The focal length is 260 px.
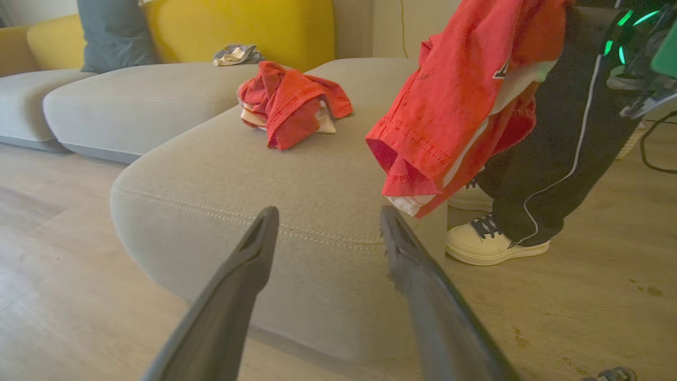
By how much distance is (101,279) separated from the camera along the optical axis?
65.0 centimetres

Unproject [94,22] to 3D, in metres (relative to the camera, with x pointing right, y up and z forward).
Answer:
(-1.202, 0.798, 1.218)

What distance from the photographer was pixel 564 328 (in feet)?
1.657

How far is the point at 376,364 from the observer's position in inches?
18.58

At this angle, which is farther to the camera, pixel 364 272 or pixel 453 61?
pixel 364 272

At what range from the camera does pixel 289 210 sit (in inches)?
12.64

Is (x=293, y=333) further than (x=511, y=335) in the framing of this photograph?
No

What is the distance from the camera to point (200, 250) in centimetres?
36.5

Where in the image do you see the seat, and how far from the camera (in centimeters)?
(296, 175), 35.9 centimeters

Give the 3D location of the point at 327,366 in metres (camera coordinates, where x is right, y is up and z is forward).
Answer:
(-0.017, -0.343, 0.474)

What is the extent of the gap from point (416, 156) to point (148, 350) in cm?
64.8

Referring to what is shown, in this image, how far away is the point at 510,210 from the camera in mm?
595

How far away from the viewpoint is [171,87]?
857mm

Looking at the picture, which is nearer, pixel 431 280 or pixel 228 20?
pixel 431 280

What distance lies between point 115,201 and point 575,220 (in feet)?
3.750

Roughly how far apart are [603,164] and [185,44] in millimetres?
1608

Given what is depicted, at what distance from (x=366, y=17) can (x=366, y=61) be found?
0.476 m

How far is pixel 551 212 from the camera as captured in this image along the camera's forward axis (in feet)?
1.801
